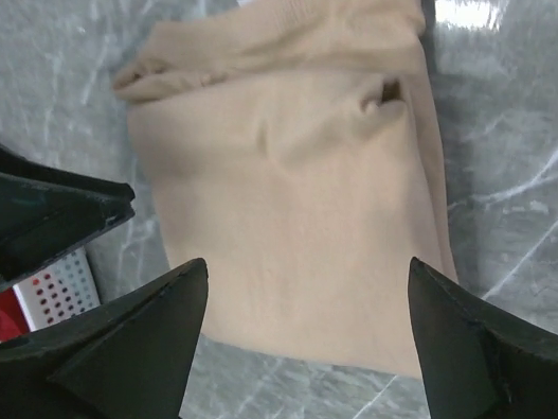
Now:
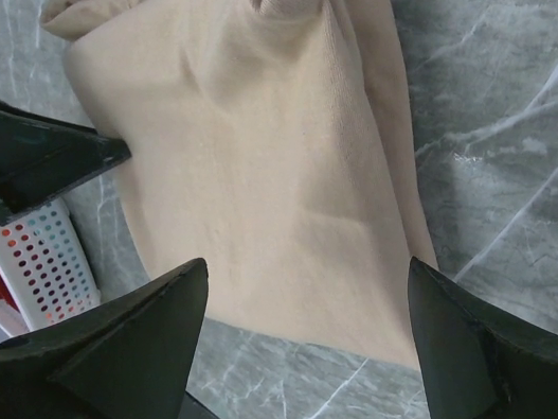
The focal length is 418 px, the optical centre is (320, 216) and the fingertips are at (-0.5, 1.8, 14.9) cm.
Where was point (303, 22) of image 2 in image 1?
[387, 120]
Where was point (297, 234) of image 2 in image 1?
[355, 272]
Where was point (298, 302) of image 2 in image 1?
[348, 328]
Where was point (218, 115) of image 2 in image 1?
[282, 175]
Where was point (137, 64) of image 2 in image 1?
[210, 129]
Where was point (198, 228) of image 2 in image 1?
[249, 267]
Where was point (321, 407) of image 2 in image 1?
out of view
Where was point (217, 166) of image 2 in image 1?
[275, 215]
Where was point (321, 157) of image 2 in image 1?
[387, 213]
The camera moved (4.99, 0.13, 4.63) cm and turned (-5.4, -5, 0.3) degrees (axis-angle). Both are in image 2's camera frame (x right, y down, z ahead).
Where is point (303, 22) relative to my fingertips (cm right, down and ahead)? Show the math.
Match in image 1: (387, 120)
Lens distortion: small
Without the rotation = (387, 120) rotated by (5.4, 5, -0.3) degrees = (427, 75)
Shift in x = 427 - 303 = 124 px
Pixels from centre = 427 - 320 = 107 px
Depth = (focal length · move right - pixels from centre · move ahead) / shift = (418 · 4.99 - 107 · 4.63) / 124 = (2085.82 - 495.41) / 124 = 1590.41 / 124 = 12.8 cm
Right of the camera = (x - centre x) · depth / focal length = (303 - 320) · 12.8 / 418 = -0.5 cm
Down from the camera = (y - centre y) · depth / focal length = (22 - 216) · 12.8 / 418 = -5.9 cm
Offset = (right, down, depth) - fingertips = (-0.5, -5.9, 12.8) - (-0.5, 1.8, 14.9) = (0.0, -7.7, -2.1) cm
Between the fingers? no
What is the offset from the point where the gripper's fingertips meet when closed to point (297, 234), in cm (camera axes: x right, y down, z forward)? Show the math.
Match in image 1: (355, 272)
Lens distortion: small
Without the rotation = (355, 272) rotated by (5.4, 5, -0.3) degrees = (392, 232)
Shift in x = 392 - 297 = 95 px
Pixels from centre = 392 - 320 = 72 px
Depth = (focal length · move right - pixels from centre · move ahead) / shift = (418 · 4.99 - 72 · 4.63) / 95 = (2085.82 - 333.36) / 95 = 1752.46 / 95 = 18.4 cm
Right of the camera = (x - centre x) · depth / focal length = (297 - 320) · 18.4 / 418 = -1.0 cm
Down from the camera = (y - centre y) · depth / focal length = (234 - 216) · 18.4 / 418 = 0.8 cm
Offset = (right, down, depth) - fingertips = (-1.0, 0.8, 18.4) - (-0.5, 1.8, 14.9) = (-0.5, -1.0, 3.5) cm
Between the fingers? no
